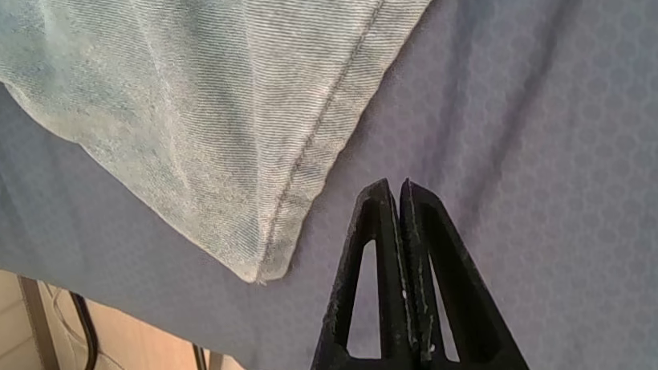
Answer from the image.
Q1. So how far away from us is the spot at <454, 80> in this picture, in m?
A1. 0.197 m

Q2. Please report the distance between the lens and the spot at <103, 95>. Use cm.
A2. 27.8 cm

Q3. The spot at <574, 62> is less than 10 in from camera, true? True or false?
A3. true

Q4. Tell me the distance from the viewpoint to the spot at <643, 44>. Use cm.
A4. 16.8 cm

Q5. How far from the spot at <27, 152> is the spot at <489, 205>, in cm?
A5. 28.6 cm

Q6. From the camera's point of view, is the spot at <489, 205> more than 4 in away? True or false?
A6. true

